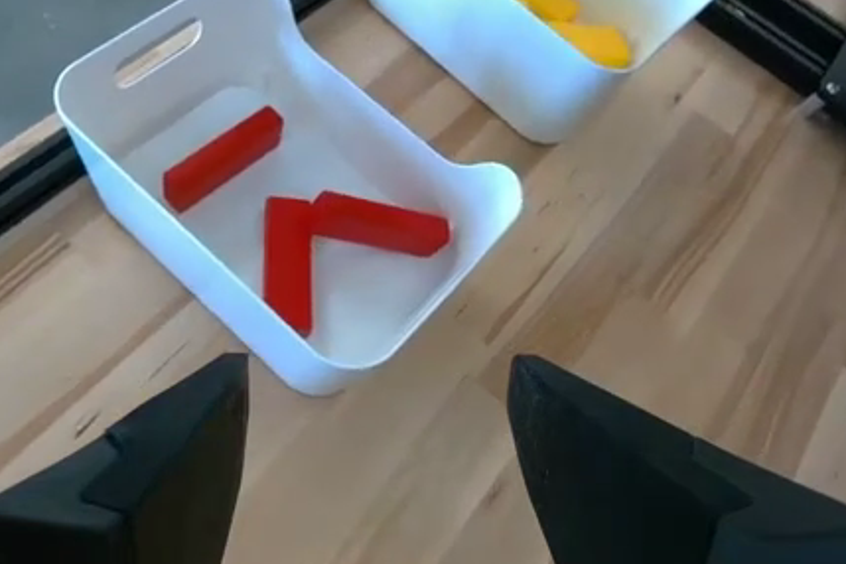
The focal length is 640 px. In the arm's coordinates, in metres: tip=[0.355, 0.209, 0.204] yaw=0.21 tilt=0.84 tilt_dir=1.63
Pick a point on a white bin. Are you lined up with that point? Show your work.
White bin: at (141, 121)
Spot straight below the gripper: (281, 527)
Error right in the picture ≈ -0.088 m
Error up in the picture ≈ 0.207 m
Picture right, in the arm's axes = (cos(yaw), sin(yaw)) = (cos(0.21), sin(0.21)) = (0.978, 0.208)
Picture up, in the arm's axes = (-sin(yaw), cos(yaw)) = (-0.208, 0.978)
Move = error right * picture right + error up * picture up = -0.088 * (0.978, 0.208) + 0.207 * (-0.208, 0.978) = (-0.129, 0.184) m
Goal = tip + move = (0.355, 0.209) + (-0.129, 0.184) = (0.226, 0.393) m
Length of the move = sqrt((-0.129)^2 + 0.184^2) = 0.225 m
Lined up (within 0.02 m)? 0.225 >= 0.02, so no
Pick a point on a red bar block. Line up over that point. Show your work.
Red bar block: at (363, 221)
Spot straight below the gripper: (281, 527)
Error right in the picture ≈ 0.037 m
Error up in the picture ≈ 0.152 m
Picture right, in the arm's axes = (cos(yaw), sin(yaw)) = (cos(0.21), sin(0.21)) = (0.978, 0.208)
Picture up, in the arm's axes = (-sin(yaw), cos(yaw)) = (-0.208, 0.978)
Move = error right * picture right + error up * picture up = 0.037 * (0.978, 0.208) + 0.152 * (-0.208, 0.978) = (0.005, 0.156) m
Goal = tip + move = (0.355, 0.209) + (0.005, 0.156) = (0.360, 0.365) m
Length of the move = sqrt(0.005^2 + 0.156^2) = 0.156 m
Lined up before moving (within 0.02 m)? 0.156 >= 0.02, so no
